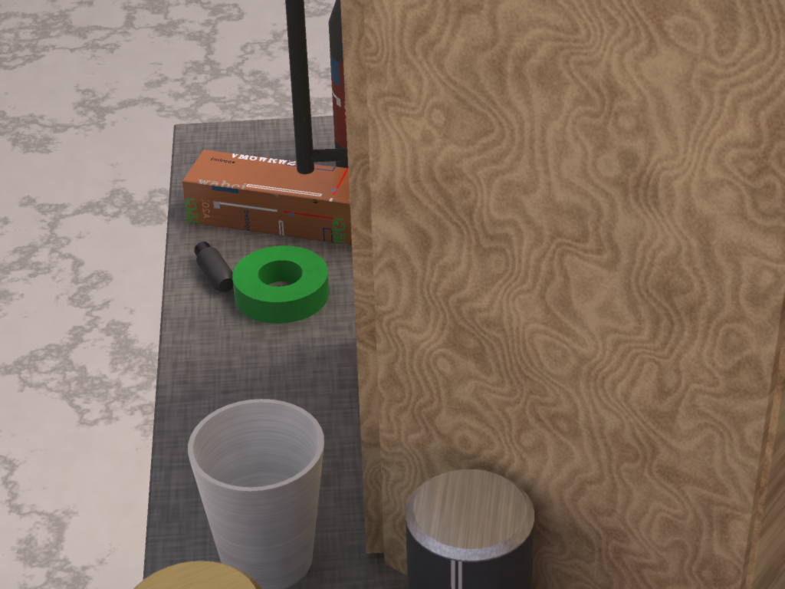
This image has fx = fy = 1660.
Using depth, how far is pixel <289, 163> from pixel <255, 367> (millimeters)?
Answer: 201 millimetres
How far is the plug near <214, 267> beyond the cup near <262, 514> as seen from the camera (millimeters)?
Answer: 280 millimetres
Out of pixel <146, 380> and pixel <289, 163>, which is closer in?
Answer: Pixel <289, 163>
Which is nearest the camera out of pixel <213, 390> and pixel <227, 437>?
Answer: Pixel <227, 437>
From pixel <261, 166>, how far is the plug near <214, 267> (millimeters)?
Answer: 107 millimetres
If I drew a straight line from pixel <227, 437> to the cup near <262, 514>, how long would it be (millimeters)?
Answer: 66 millimetres
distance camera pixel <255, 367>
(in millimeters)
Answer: 1137 millimetres
